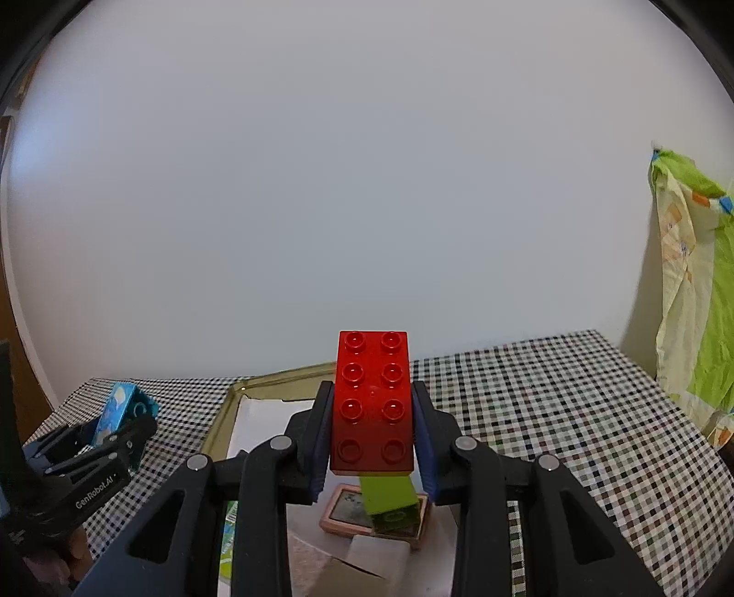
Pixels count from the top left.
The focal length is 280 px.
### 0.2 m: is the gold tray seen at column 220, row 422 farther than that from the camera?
yes

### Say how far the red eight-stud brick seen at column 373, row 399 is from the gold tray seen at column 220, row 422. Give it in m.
0.217

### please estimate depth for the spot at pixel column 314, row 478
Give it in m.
0.071

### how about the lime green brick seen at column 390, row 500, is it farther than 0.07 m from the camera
yes

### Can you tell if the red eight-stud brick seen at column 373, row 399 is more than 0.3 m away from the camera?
no

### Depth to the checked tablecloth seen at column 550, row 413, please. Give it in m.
0.223

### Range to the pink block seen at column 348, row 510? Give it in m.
0.166

